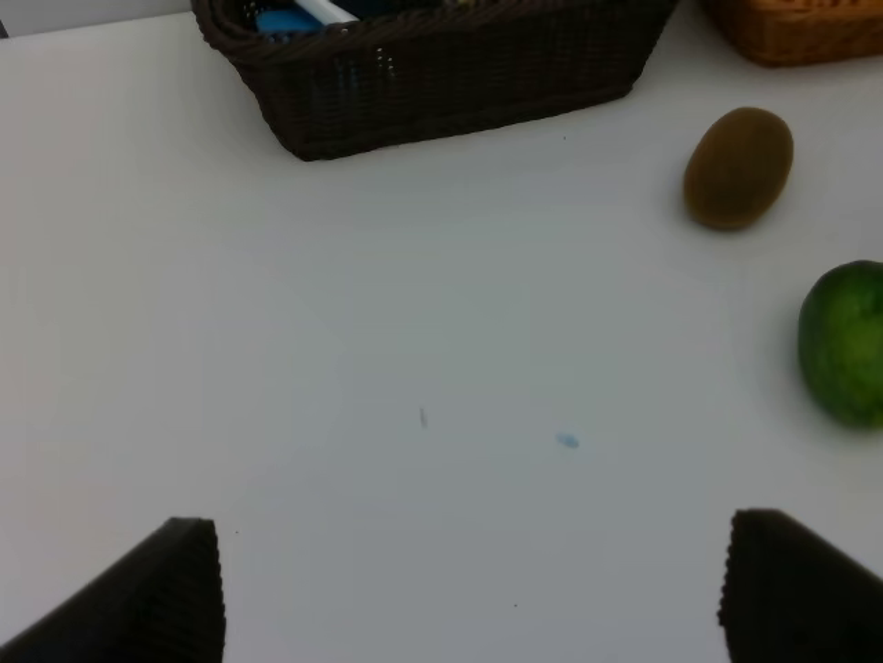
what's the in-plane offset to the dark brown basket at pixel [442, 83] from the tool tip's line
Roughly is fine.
0cm to the left; 2cm up.

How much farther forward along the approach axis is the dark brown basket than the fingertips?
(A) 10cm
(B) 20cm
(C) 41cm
(C) 41cm

